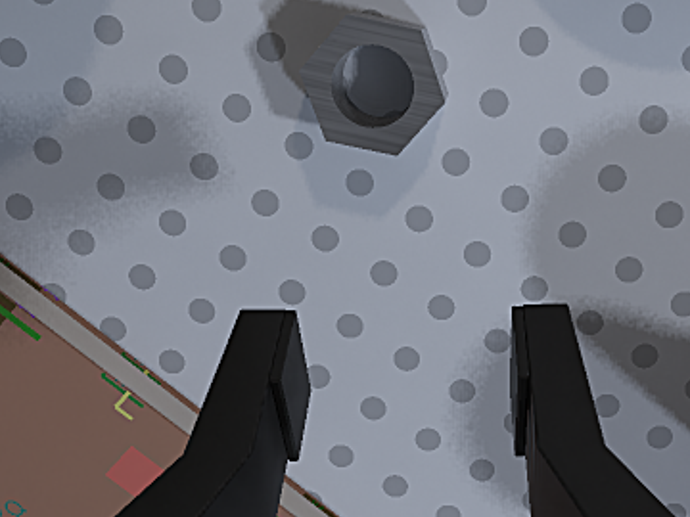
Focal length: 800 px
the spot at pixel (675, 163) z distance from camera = 207mm
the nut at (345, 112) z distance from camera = 205mm
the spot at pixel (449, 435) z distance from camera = 245mm
